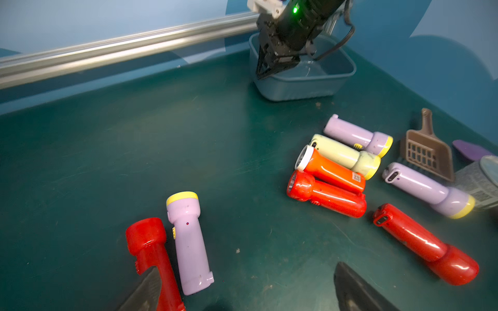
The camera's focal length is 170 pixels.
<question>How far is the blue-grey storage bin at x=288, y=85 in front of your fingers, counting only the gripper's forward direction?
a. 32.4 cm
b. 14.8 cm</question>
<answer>a.</answer>
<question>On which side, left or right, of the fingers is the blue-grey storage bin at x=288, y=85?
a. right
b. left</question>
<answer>a.</answer>
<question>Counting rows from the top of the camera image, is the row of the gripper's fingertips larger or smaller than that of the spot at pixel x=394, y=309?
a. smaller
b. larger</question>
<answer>a.</answer>
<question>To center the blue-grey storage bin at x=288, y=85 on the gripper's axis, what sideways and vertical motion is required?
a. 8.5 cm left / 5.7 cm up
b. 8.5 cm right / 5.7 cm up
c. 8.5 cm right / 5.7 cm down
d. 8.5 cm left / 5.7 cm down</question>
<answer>b.</answer>
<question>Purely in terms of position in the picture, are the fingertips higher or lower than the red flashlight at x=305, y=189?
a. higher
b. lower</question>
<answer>b.</answer>
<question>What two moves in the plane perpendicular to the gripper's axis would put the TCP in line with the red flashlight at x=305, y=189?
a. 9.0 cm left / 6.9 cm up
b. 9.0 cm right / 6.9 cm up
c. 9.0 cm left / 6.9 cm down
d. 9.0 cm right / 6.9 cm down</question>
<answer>d.</answer>
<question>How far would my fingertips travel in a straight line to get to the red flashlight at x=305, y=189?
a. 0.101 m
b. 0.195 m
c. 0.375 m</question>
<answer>b.</answer>
